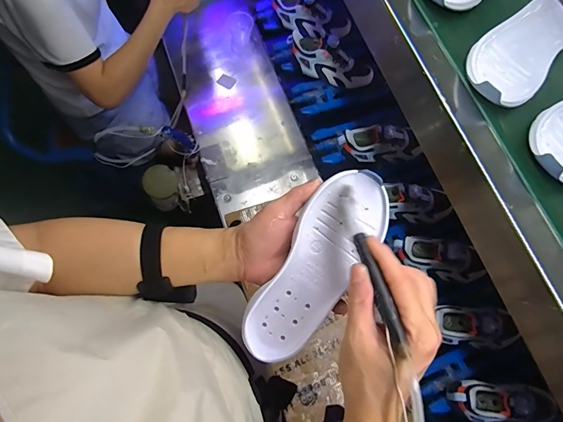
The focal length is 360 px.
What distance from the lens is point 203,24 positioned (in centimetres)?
88.7

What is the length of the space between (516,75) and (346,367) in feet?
1.219

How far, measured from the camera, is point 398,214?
755 mm

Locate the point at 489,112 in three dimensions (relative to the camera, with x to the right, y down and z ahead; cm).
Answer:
(24.2, -11.4, 41.9)

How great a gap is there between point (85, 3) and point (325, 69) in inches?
20.27

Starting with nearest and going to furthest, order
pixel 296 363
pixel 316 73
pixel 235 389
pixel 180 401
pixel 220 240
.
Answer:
pixel 180 401 → pixel 235 389 → pixel 220 240 → pixel 296 363 → pixel 316 73

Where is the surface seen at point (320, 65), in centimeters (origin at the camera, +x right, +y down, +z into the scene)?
(9.0, -33.9, 83.9)

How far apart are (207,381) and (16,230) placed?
24.2cm

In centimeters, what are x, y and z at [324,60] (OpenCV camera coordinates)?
(9.8, -34.6, 82.7)

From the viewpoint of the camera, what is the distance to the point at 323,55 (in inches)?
32.23

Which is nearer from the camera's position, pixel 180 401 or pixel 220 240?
pixel 180 401

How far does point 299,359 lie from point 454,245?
0.358m

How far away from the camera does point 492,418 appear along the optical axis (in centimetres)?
61.2

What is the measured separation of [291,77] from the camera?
896 millimetres

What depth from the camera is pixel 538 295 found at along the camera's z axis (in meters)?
0.656

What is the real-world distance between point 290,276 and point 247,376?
4.68 inches

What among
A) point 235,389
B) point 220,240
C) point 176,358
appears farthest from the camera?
point 220,240

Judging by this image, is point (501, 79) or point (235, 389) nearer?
point (235, 389)

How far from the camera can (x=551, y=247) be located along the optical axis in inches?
15.79

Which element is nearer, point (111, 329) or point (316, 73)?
point (111, 329)

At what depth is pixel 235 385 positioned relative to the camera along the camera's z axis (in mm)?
351

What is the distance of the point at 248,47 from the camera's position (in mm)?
857

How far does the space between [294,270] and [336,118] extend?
572 mm
